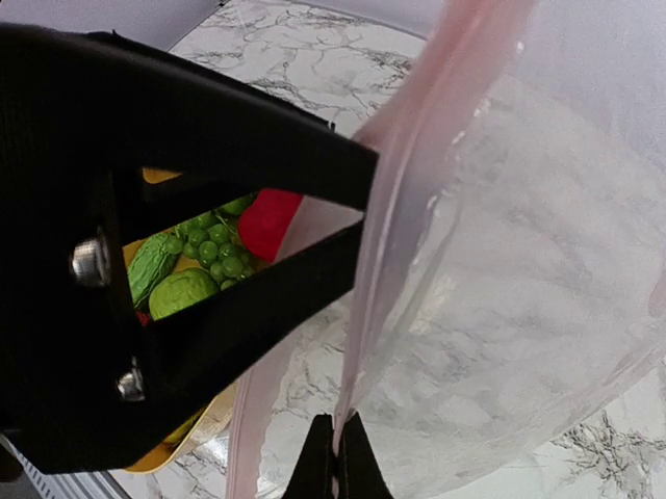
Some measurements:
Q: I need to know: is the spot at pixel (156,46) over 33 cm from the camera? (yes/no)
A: Yes.
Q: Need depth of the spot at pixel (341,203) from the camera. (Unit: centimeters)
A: 5.7 cm.
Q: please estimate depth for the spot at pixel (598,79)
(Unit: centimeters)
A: 32.9 cm.
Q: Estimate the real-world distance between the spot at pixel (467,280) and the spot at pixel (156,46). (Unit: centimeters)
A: 67.0 cm.
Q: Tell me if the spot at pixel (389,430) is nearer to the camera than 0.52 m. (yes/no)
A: Yes.
